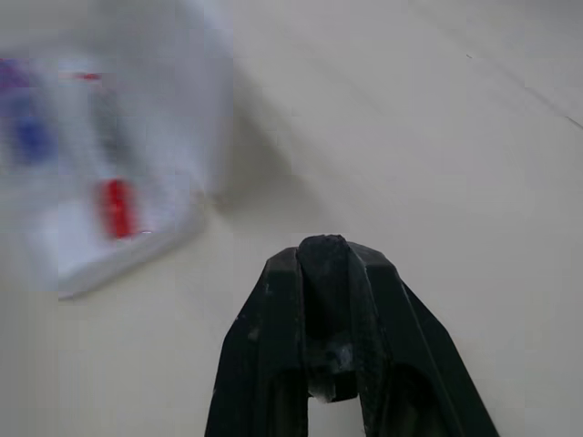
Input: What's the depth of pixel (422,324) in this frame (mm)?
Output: 65
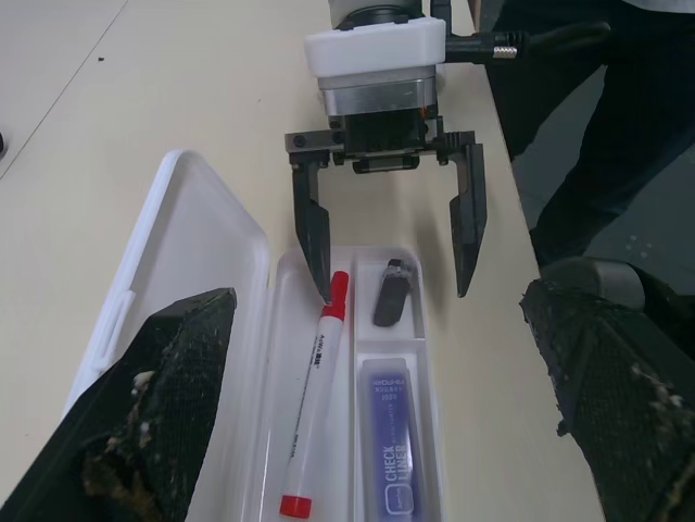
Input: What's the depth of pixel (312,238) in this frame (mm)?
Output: 218
